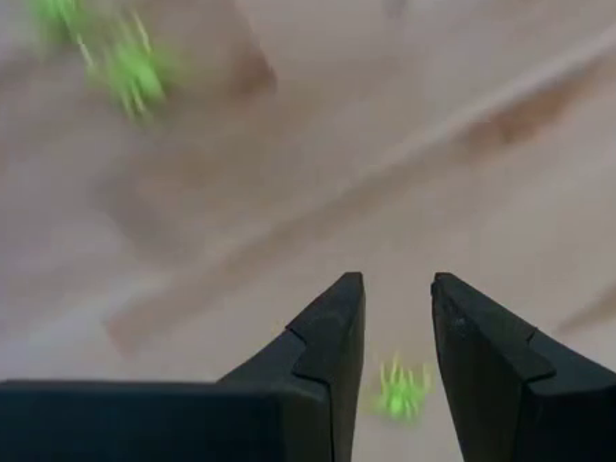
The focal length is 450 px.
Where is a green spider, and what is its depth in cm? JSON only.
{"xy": [400, 400], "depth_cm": 19.5}
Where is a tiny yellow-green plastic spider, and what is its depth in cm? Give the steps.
Pixel: (134, 70)
Edge pixels: (106, 85), (155, 47)
Size in pixels = √((155 − 106)² + (85 − 47)²) = 62 px
Physical size ≈ 2.0 cm
Depth = focal length × physical size / size in pixels = 450 × 2.0 / 62 = 14.5 cm
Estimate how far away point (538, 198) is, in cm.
18.4
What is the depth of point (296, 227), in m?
0.166
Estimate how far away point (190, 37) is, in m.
0.143
